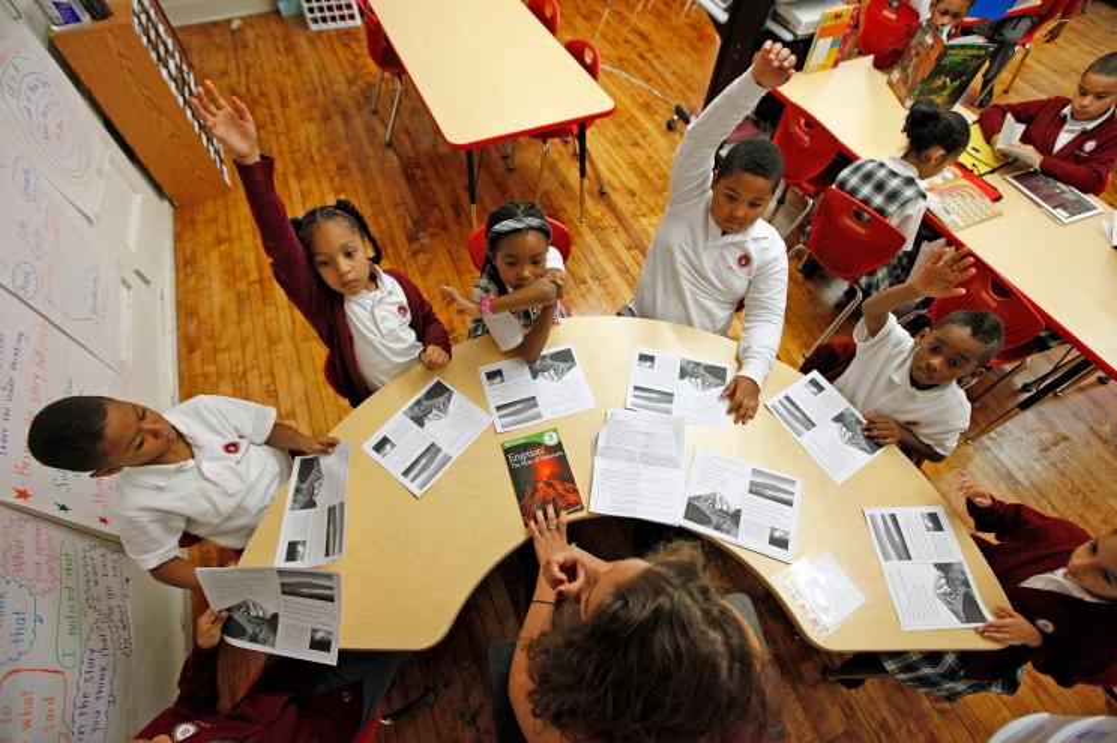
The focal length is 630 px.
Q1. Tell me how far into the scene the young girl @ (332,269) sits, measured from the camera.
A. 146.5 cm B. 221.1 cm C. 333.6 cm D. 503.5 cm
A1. A.

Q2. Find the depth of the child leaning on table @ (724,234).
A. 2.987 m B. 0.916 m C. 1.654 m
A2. C.

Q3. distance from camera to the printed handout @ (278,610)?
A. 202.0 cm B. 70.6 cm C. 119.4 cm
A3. C.

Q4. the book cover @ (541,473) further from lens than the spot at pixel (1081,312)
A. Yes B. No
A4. B.

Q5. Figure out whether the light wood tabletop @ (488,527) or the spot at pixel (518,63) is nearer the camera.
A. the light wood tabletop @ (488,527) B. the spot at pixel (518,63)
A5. A.

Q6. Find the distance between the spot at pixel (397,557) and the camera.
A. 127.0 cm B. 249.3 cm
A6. A.

